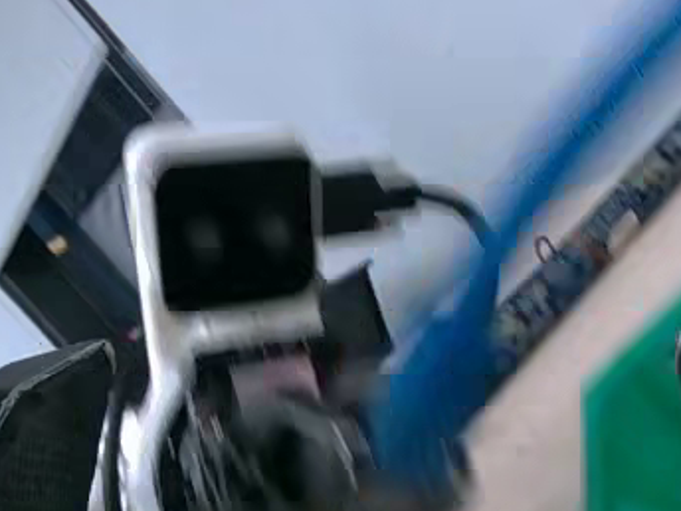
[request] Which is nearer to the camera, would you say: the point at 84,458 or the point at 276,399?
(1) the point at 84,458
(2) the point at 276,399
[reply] (1) the point at 84,458
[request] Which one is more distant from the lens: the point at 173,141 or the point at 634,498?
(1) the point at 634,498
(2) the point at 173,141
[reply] (1) the point at 634,498
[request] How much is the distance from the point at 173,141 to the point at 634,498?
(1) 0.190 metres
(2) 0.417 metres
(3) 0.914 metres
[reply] (1) 0.190 metres
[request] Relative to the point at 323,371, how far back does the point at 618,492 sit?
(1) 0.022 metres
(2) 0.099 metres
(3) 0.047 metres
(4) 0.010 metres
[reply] (3) 0.047 metres
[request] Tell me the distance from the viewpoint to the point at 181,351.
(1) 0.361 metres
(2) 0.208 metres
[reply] (2) 0.208 metres
